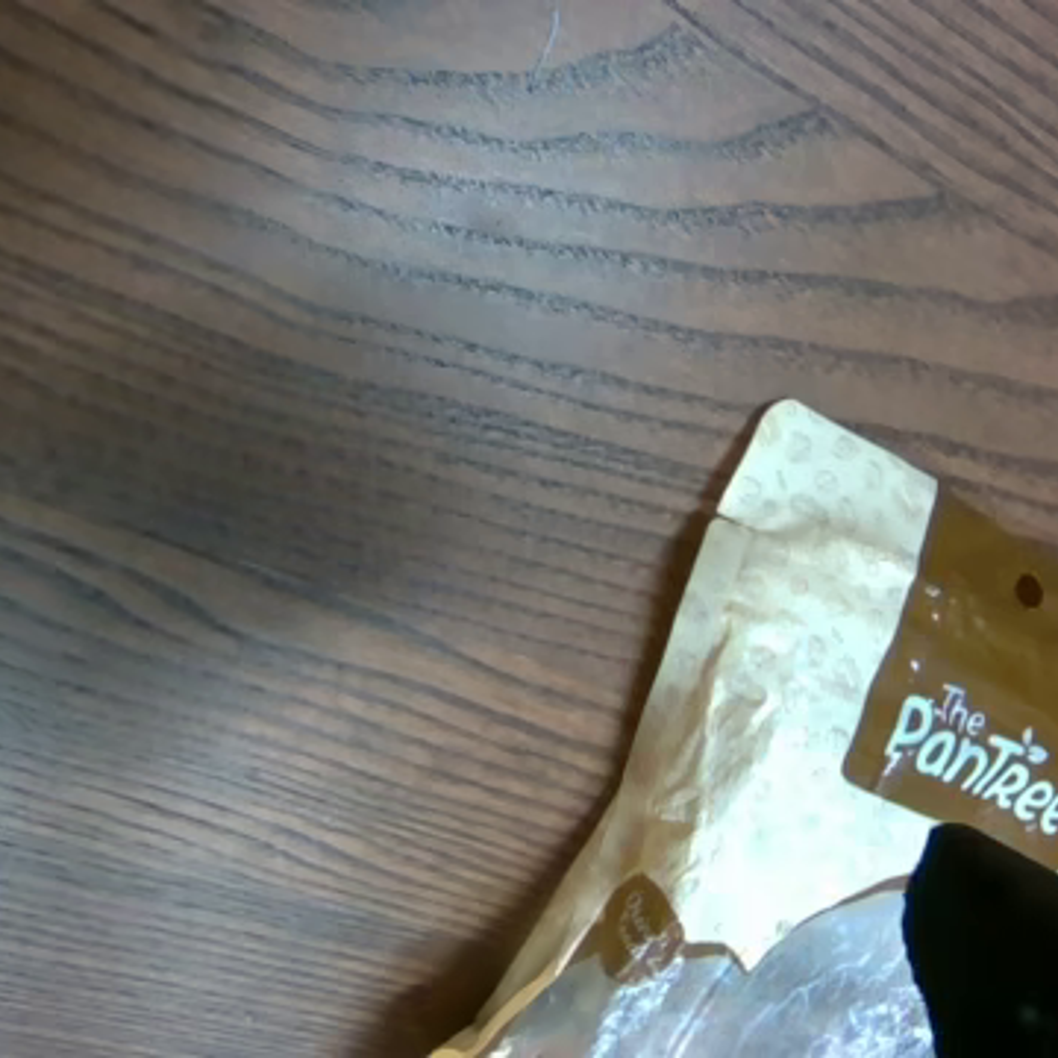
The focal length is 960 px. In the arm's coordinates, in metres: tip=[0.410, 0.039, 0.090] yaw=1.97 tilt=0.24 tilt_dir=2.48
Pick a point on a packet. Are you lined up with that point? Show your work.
Packet: at (912, 680)
Where the gripper would land: (326, 538)
Offset right in the image ≈ 0.118 m
Offset up in the image ≈ -0.030 m
Image right, in the arm's axes = (cos(yaw), sin(yaw)) = (cos(1.97), sin(1.97)) = (-0.389, 0.921)
Image up, in the arm's axes = (-sin(yaw), cos(yaw)) = (-0.921, -0.389)
Move = offset right × image right + offset up × image up = 0.118 × (-0.389, 0.921) + (-0.030) × (-0.921, -0.389) = (-0.018, 0.120) m
Target = tip + move = (0.410, 0.039) + (-0.018, 0.120) = (0.392, 0.159) m
Length of the move = √((-0.018)² + 0.120²) = 0.121 m
Lined up (within 0.02 m)? 0.121 ≥ 0.02, so no
